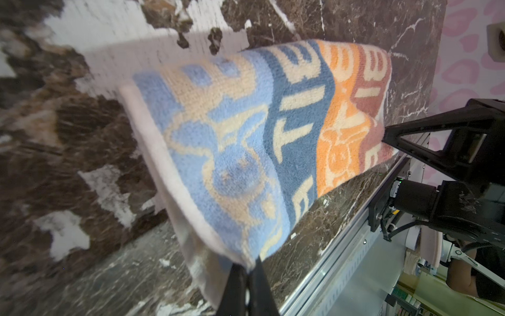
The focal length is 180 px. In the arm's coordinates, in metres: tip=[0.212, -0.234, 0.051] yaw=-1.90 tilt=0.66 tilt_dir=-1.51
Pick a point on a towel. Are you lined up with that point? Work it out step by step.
Towel: pixel (258, 126)
Spot straight below the gripper: (207, 219)
Gap right in the picture: about 0.027 m
Gap up in the picture: about 0.063 m
Picture right, in the arm's axes = (cos(yaw), sin(yaw)) = (cos(-1.90), sin(-1.90)) = (-0.323, -0.946)
Picture up, in the arm's axes = (-sin(yaw), cos(yaw)) = (0.946, -0.323)
Move = gap right * picture right + gap up * picture up = 0.027 * (-0.323, -0.946) + 0.063 * (0.946, -0.323) = (0.051, -0.046) m
New position = tip + move = (0.212, -0.234) + (0.051, -0.046) = (0.263, -0.280) m
Length of the move = sqrt(0.051^2 + (-0.046)^2) = 0.069 m
Lined up (within 0.02 m)? 0.069 >= 0.02, so no
